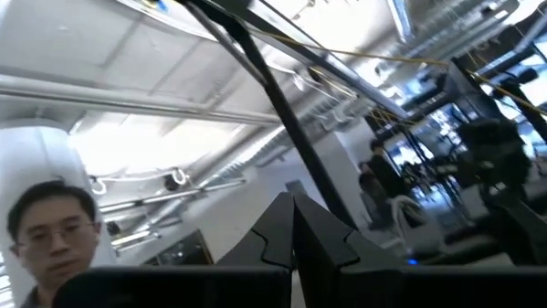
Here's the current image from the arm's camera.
(1) Does the point at (323, 274) lie beyond 0.2 meters of the camera?
Solution: No
(2) Say the depth of the point at (530, 157).
Solution: Estimated at 0.512 meters.
(3) How much farther from the camera is the point at (162, 120) than the point at (88, 107)?
Solution: by 1.132 meters
(4) Estimate the distance that separates the point at (530, 157) and the point at (323, 274).
Solution: Straight line: 0.617 meters.
(5) How far is the point at (523, 154) from where the picture was taken?
Solution: Roughly 0.513 meters from the viewpoint.
